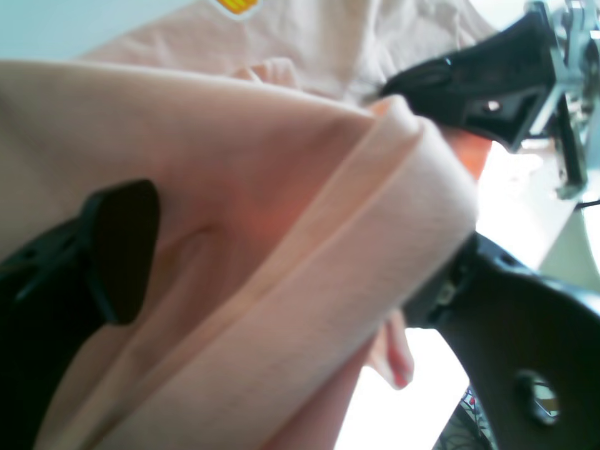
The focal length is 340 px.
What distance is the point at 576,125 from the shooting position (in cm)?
16.4

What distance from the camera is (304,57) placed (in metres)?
0.193

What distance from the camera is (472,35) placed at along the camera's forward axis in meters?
0.264

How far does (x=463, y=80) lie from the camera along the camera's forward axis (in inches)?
7.53

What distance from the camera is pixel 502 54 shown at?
0.596ft

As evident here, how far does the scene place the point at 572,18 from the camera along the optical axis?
0.165m

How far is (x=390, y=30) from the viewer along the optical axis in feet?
0.753

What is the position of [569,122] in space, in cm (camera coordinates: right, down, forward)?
(12.3, -4.7, 16.6)

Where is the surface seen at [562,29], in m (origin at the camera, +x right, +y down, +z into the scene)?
(0.121, -0.090, 0.167)

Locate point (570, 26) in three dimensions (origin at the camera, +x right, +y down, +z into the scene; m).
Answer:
(0.123, -0.091, 0.165)

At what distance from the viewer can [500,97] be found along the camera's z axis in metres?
0.184

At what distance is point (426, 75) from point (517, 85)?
0.148ft

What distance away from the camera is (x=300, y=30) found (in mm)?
194
